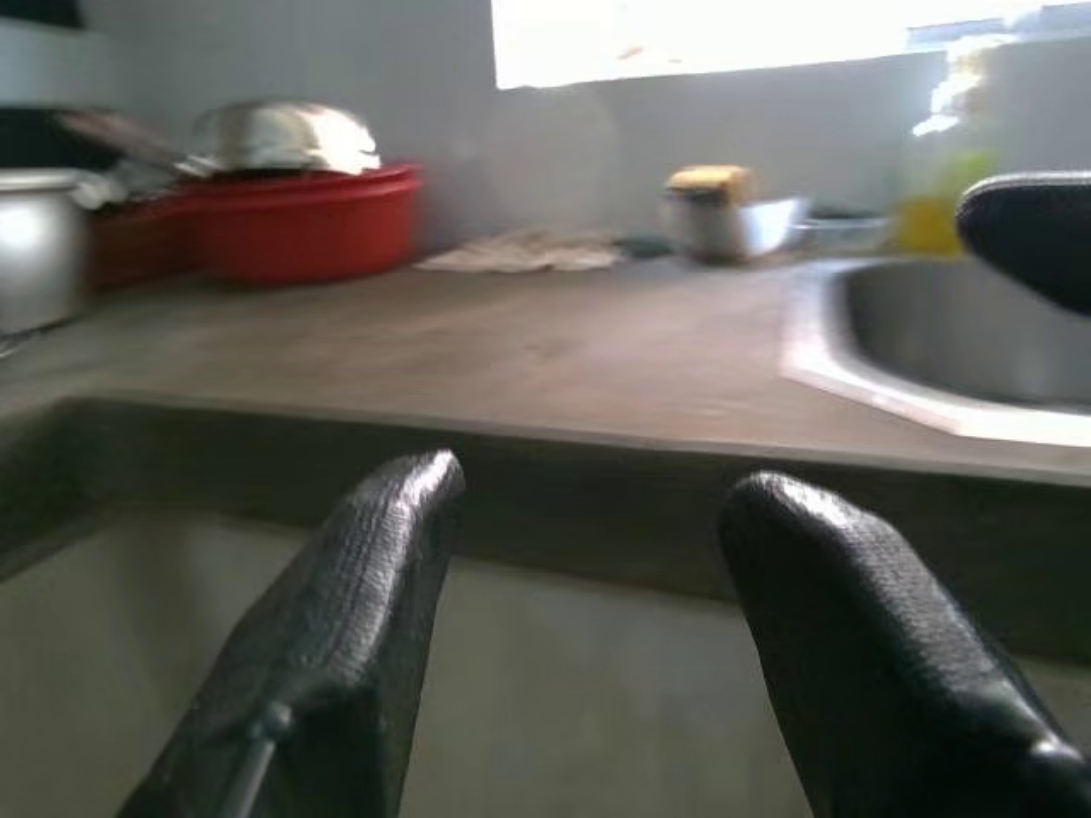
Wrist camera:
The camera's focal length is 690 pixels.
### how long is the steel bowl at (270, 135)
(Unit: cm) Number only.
18.4

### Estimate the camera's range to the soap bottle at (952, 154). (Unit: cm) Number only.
65.3

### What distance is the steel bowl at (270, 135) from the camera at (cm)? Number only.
72.4

